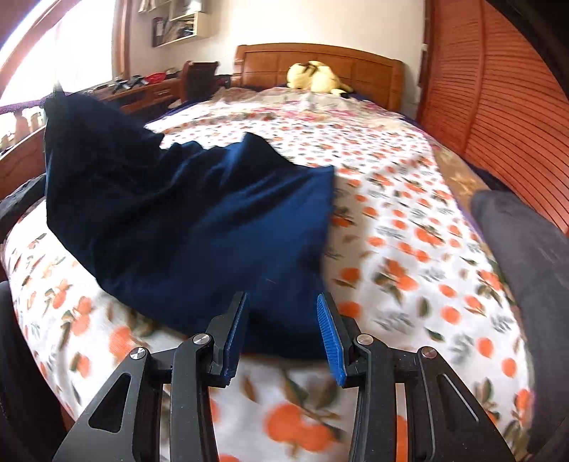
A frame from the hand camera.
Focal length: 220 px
[INFO] the wooden headboard at (270,60) distance from viewpoint: 1298 millimetres
[INFO] line length the wooden headboard at (270,60) to the yellow plush toy at (315,76): 471 millimetres
[INFO] camera-to-point at (415,232) distance: 276 millimetres
[INFO] the yellow plush toy at (315,76) vs the point at (328,271) depth delta: 964 millimetres
[INFO] the point at (397,376) depth value: 63 millimetres
